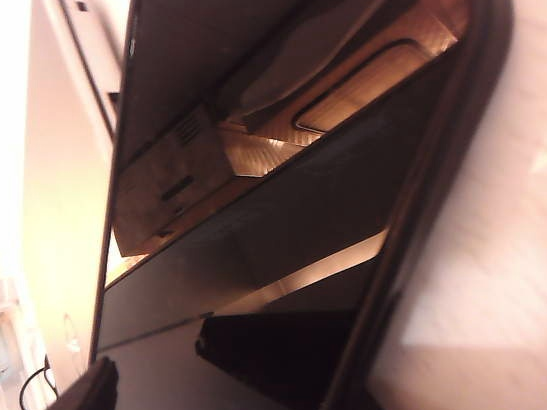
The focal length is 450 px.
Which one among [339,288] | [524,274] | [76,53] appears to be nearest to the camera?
[524,274]

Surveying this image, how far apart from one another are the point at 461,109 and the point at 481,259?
0.81 inches

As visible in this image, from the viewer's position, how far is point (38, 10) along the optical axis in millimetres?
177

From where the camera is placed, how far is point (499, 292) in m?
0.064

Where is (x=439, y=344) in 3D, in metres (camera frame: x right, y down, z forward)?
(0.026, 0.022, 0.073)

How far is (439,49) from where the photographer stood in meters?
0.063

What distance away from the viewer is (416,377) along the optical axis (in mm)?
79

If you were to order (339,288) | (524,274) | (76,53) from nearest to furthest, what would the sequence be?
1. (524,274)
2. (339,288)
3. (76,53)

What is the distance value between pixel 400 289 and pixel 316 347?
22mm

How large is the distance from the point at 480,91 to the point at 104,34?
0.459 feet

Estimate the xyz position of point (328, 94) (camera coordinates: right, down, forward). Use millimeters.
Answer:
(10, -19, 80)

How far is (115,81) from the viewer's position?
0.514 feet

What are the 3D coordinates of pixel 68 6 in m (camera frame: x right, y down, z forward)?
(-0.075, -0.073, 0.165)

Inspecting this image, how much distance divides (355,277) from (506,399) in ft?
0.090

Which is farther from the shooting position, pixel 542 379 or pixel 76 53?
pixel 76 53

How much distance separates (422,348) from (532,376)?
1.7cm

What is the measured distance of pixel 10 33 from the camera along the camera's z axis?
0.270 meters

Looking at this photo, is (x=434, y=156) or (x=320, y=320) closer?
(x=434, y=156)

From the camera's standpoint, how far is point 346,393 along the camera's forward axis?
86 millimetres

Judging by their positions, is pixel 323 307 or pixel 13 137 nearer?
pixel 323 307

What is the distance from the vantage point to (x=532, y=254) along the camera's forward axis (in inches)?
2.32

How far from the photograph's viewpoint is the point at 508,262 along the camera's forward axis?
62 millimetres
